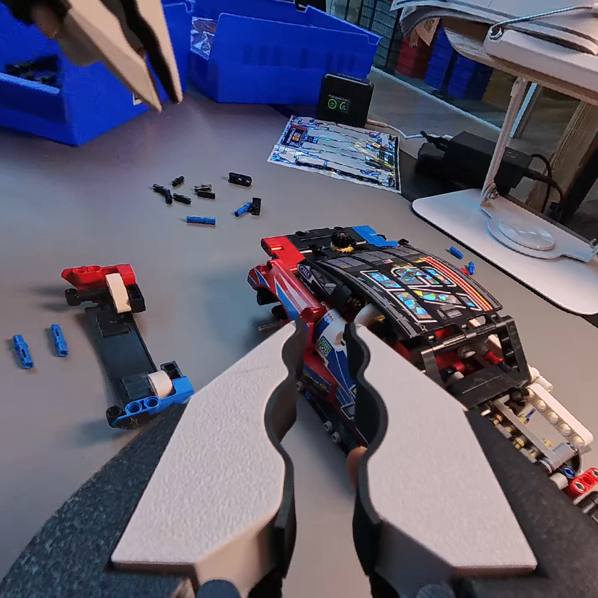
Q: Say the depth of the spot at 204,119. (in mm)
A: The depth is 593 millimeters.
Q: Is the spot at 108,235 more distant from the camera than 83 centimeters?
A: No.
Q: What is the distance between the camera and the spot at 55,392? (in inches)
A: 8.7 inches or so.
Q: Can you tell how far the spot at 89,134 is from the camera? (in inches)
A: It's roughly 18.6 inches from the lens.
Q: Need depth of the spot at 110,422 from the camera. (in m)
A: It's about 0.196 meters away.
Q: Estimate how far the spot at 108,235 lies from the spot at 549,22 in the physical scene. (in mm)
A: It comes to 379 millimeters.
